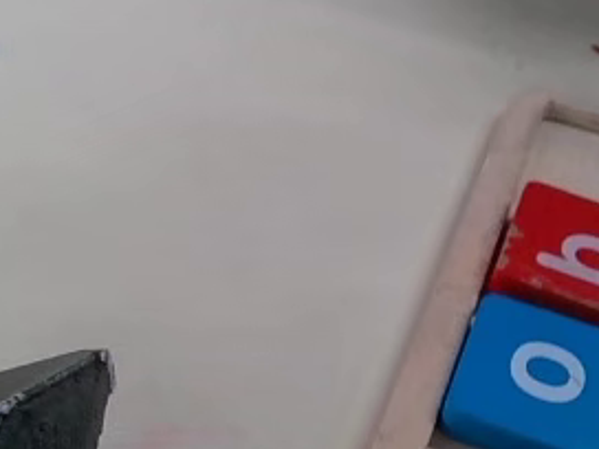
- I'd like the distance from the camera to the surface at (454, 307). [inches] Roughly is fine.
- Approx. 7 in
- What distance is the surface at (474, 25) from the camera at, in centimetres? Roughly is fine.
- Approx. 25 cm
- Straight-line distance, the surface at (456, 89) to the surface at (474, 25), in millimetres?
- Approx. 32 mm
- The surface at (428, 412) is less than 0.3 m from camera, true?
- Yes
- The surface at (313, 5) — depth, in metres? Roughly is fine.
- Approx. 0.26 m
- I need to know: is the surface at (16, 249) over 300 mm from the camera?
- No
